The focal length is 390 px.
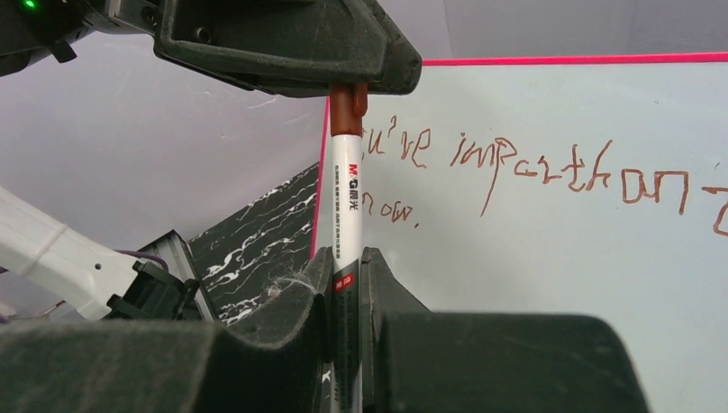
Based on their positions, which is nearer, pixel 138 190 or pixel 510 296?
pixel 510 296

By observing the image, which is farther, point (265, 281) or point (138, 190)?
point (138, 190)

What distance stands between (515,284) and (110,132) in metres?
0.65

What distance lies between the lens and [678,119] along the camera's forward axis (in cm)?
25.2

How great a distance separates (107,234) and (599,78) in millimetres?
763

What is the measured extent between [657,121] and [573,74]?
67mm

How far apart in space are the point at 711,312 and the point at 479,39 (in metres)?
0.74

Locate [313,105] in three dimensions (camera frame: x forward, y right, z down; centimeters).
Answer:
(80.3, -10.4, -20.5)

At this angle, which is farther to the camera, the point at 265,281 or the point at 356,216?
the point at 265,281

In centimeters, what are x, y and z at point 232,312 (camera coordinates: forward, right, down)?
(55.8, -18.7, 15.1)

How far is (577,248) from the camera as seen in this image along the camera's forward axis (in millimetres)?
296

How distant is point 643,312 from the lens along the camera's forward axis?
0.27 metres

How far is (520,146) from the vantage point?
0.32 metres

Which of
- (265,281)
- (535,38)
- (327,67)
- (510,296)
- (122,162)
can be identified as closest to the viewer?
(327,67)

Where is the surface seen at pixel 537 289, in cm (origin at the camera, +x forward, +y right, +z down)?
(31.7, 14.2, 6.8)

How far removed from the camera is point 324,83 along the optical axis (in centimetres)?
14.6

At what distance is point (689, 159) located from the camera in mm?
249

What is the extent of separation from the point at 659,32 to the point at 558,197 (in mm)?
453

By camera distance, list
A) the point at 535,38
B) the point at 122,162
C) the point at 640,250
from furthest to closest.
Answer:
the point at 535,38 → the point at 122,162 → the point at 640,250

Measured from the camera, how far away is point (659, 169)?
0.853 ft

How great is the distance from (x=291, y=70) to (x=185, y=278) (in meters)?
0.61

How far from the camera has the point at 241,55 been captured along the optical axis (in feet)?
0.43

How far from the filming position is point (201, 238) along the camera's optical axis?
722 mm
